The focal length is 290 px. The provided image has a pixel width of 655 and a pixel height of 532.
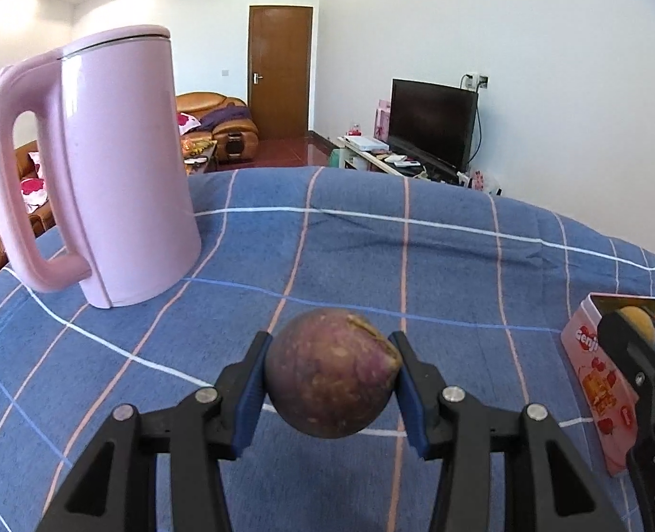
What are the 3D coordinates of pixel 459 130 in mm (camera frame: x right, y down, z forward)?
(684, -702, 1284)

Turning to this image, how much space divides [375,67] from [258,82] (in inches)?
79.43

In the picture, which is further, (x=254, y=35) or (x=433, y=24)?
(x=254, y=35)

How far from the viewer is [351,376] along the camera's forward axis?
8.3 centimetres

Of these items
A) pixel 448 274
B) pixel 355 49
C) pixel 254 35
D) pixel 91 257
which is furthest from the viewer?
pixel 254 35

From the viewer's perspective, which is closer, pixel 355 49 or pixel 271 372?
pixel 271 372

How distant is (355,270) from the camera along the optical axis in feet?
0.799

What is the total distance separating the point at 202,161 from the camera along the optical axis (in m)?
1.572

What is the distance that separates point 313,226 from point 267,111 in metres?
4.101

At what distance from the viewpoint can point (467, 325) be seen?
205 mm

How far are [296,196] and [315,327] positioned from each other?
199 millimetres

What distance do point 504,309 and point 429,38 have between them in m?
2.041

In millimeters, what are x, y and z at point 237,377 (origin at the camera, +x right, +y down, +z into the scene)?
(-28, 35, 84)

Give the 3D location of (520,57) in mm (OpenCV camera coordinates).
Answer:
(922, -1000, 893)

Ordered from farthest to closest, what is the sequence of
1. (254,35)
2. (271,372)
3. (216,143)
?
(254,35)
(216,143)
(271,372)

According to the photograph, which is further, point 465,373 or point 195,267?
point 195,267

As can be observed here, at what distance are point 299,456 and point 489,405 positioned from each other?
4.69 inches

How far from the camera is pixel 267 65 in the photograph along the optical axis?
3269 millimetres

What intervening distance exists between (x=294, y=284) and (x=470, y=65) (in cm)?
171.8

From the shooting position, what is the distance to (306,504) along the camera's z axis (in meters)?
0.104

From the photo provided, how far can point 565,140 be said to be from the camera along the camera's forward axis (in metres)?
0.842

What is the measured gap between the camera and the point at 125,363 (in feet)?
0.509

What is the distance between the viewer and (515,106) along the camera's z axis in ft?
3.401
